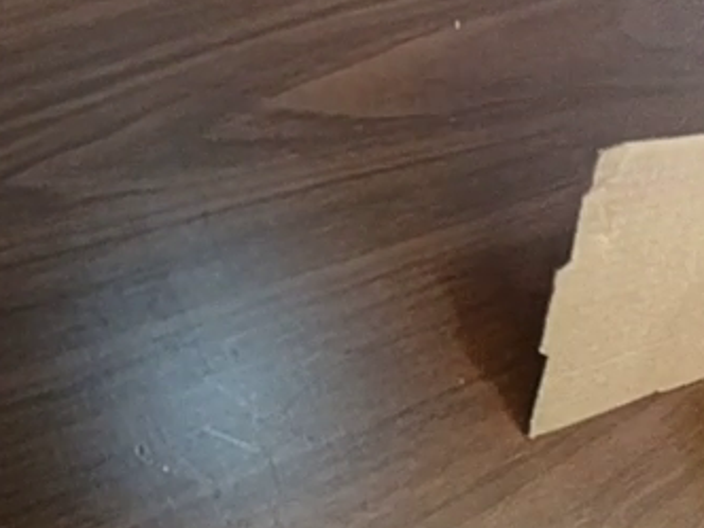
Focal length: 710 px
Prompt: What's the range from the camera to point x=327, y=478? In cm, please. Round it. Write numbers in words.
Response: Eighteen centimetres.

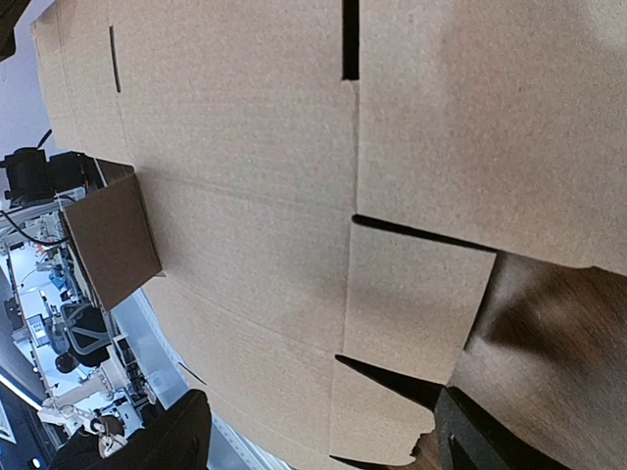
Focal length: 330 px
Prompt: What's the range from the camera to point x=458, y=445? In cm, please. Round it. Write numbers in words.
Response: Eight centimetres.

